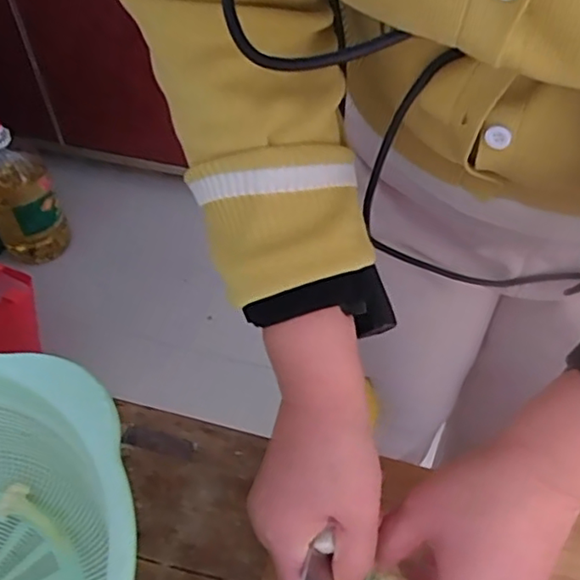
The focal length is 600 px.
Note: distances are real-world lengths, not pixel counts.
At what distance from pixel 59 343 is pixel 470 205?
125.7cm

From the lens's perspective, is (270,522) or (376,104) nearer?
(270,522)

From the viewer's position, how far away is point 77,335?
4.841 feet

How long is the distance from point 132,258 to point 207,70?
141.0 centimetres

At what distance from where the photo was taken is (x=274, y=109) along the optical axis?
30.8 centimetres

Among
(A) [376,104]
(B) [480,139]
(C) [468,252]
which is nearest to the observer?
(B) [480,139]

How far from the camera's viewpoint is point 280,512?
31.7 centimetres

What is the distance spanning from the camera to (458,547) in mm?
304

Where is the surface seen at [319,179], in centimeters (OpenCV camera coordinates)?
(1.6, -5.7, 32.2)

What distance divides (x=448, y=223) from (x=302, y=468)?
0.223 m

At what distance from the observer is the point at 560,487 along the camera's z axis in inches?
11.53

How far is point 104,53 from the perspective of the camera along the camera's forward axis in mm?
1533

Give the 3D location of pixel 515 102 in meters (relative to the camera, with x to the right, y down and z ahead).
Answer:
(0.107, -0.087, 0.286)

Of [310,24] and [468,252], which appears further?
[468,252]

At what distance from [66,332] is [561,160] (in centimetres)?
136.4

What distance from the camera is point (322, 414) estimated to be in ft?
1.047

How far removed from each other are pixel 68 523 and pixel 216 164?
0.282 metres

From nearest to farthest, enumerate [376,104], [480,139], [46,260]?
[480,139]
[376,104]
[46,260]

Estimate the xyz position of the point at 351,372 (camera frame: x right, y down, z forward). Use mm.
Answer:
(34, 46, 326)

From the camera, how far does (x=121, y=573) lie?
1.009 feet

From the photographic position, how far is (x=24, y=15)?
142.2 centimetres

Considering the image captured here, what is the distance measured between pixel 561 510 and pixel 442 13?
0.245 meters

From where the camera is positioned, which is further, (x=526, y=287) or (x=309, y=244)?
(x=526, y=287)
